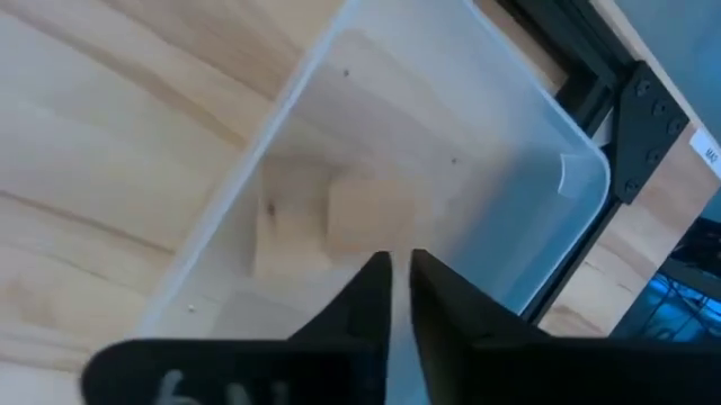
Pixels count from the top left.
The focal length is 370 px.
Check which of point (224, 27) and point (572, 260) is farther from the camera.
point (572, 260)

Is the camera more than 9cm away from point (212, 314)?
yes

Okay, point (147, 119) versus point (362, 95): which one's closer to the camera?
point (147, 119)

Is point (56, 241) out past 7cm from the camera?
yes

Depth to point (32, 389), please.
16.5cm

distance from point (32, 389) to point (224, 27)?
18.2cm

